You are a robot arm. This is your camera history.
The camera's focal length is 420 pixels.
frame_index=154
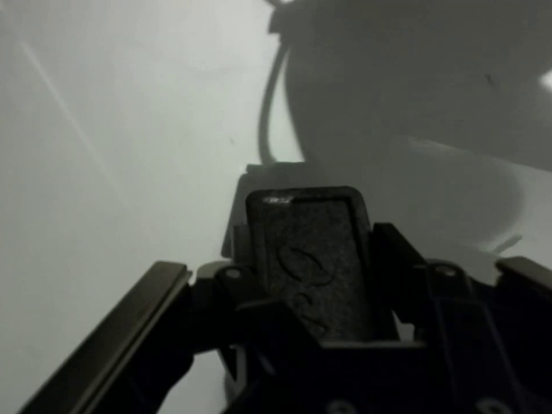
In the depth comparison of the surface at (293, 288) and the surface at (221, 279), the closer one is the surface at (221, 279).
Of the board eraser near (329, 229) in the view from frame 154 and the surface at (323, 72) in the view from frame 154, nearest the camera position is the board eraser near (329, 229) in the view from frame 154.
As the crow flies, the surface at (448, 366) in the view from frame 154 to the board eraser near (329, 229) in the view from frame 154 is 86 millimeters.
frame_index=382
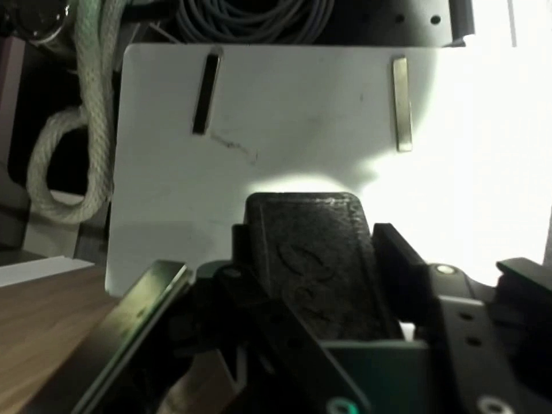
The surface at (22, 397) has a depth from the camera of 609 millimeters.
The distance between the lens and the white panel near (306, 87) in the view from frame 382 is 295 millimeters.
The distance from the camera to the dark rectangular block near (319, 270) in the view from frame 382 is 153 millimeters.
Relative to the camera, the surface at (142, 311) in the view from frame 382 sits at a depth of 101 millimeters.
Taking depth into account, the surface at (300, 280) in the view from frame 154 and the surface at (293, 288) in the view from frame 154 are 4 millimeters apart.
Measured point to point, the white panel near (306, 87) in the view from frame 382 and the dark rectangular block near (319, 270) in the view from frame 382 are 177 millimeters apart.
